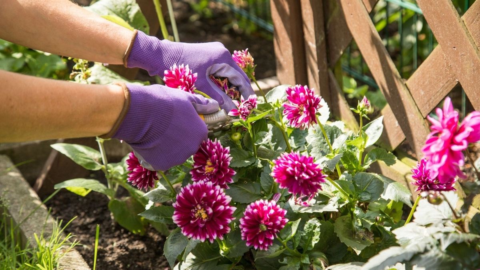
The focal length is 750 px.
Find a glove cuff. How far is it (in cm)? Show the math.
Pixel: (151, 53)
Edge pixels: (125, 52), (181, 55)
Size in pixels = √((181 − 125)² + (55 − 52)²) = 56 px
Physical size ≈ 8.0 cm
Depth = focal length × physical size ÷ size in pixels = 750 × 8.0 ÷ 56 = 107.1 cm
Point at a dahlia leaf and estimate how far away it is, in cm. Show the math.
Pixel: (85, 186)
Edge pixels: (55, 184), (113, 190)
Size in pixels = √((113 − 55)² + (190 − 184)²) = 58 px
Physical size ≈ 9.1 cm
Depth = focal length × physical size ÷ size in pixels = 750 × 9.1 ÷ 58 = 117.7 cm
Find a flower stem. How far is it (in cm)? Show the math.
Pixel: (413, 209)
Edge pixels: (406, 224), (419, 195)
Size in pixels = √((419 − 406)² + (224 − 195)²) = 32 px
Physical size ≈ 4.0 cm
Depth = focal length × physical size ÷ size in pixels = 750 × 4.0 ÷ 32 = 93.8 cm
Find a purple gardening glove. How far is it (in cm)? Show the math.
Pixel: (196, 62)
Edge pixels: (132, 45), (253, 90)
Size in pixels = √((253 − 132)² + (90 − 45)²) = 129 px
Physical size ≈ 18.3 cm
Depth = focal length × physical size ÷ size in pixels = 750 × 18.3 ÷ 129 = 106.4 cm
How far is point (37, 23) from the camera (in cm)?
105.2
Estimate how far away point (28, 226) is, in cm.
123.0
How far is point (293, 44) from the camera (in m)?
1.331
